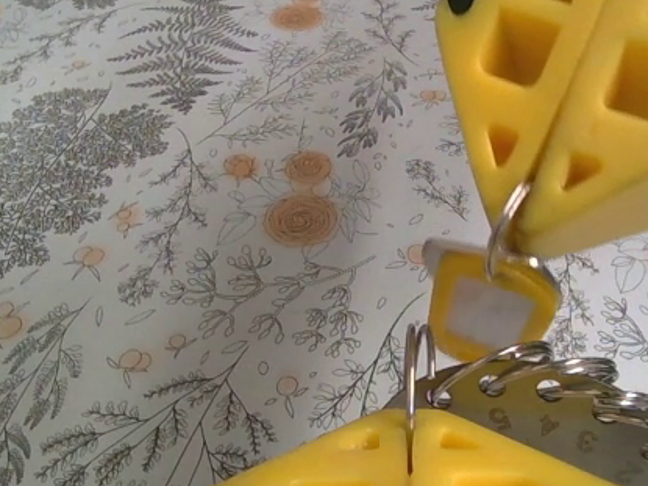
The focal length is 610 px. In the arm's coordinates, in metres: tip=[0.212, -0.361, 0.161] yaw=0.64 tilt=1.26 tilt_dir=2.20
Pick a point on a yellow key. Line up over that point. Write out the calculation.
Yellow key: pixel (486, 305)
Spot straight below the gripper: below the image
Gap right in the image ≈ 0.014 m
Gap up in the image ≈ 0.022 m
Image right, in the arm's axes = (cos(yaw), sin(yaw)) = (cos(0.64), sin(0.64)) = (0.802, 0.597)
Image up, in the arm's axes = (-sin(yaw), cos(yaw)) = (-0.597, 0.802)
Move = gap right × image right + gap up × image up = 0.014 × (0.802, 0.597) + 0.022 × (-0.597, 0.802) = (-0.002, 0.026) m
Goal = tip + move = (0.212, -0.361) + (-0.002, 0.026) = (0.210, -0.335) m
Length of the move = √((-0.002)² + 0.026²) = 0.026 m
Already lined up (within 0.02 m)? 0.026 ≥ 0.02, so no
